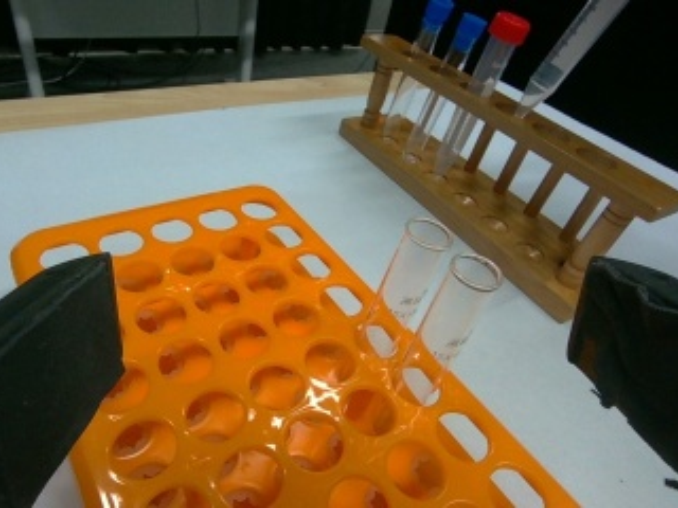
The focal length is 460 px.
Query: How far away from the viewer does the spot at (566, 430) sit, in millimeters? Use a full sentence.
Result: The estimated depth of the spot at (566, 430) from the camera is 227 mm.
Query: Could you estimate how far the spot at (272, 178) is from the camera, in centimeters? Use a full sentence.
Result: Looking through the camera, the spot at (272, 178) is about 33.7 cm away.
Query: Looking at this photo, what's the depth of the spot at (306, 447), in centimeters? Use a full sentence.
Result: The camera is separated from the spot at (306, 447) by 14.5 cm.
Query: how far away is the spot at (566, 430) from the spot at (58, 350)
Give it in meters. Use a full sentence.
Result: The spot at (58, 350) and the spot at (566, 430) sit about 0.232 m from each other.
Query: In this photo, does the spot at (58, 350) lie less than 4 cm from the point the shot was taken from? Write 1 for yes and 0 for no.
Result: 0
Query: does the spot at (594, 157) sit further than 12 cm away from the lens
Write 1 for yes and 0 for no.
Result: 1
